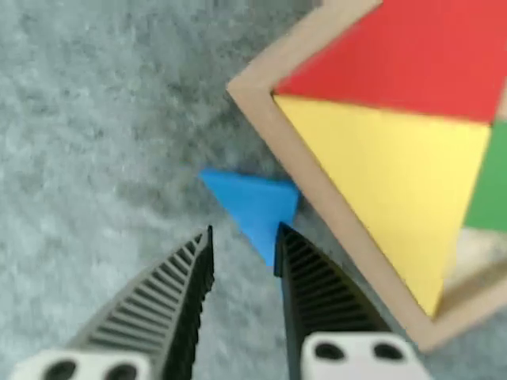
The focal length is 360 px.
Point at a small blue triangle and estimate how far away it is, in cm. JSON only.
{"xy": [259, 203], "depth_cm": 11.6}
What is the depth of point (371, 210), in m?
0.11
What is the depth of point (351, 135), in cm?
10.5
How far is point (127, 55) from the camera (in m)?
0.11
